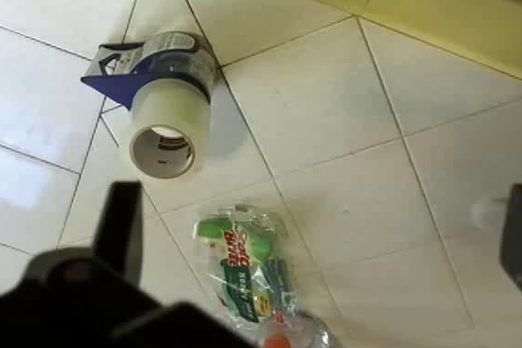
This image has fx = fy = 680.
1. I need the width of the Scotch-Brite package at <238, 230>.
My estimate is 6.9 cm.
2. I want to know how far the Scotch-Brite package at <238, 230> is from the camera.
56.8 cm.
